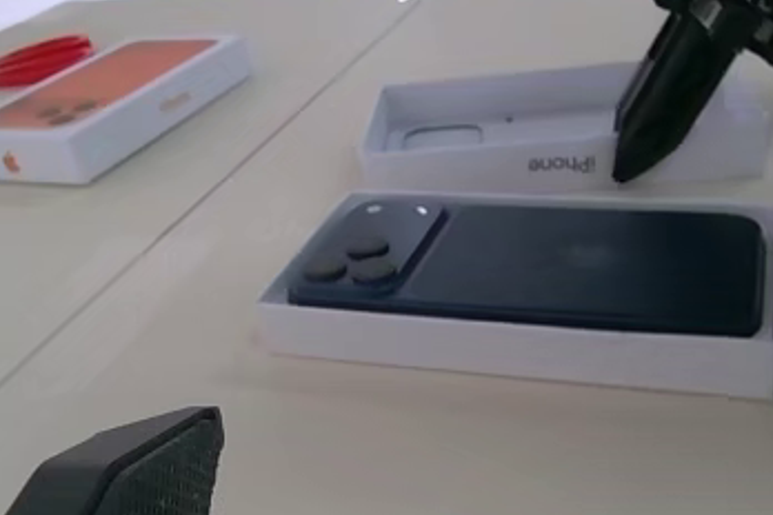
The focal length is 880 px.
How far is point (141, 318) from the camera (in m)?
0.340
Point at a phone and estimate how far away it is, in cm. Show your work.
Location: (472, 263)
Endpoints: (306, 256), (765, 276)
Size in pixels = √((765 − 306)² + (276 − 256)²) = 459 px
Real size ≈ 15.8 cm
Distance = focal length × real size / size in pixels = 880 × 15.8 / 459 = 30.3 cm
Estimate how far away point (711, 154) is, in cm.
37.4
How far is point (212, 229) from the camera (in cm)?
39.7
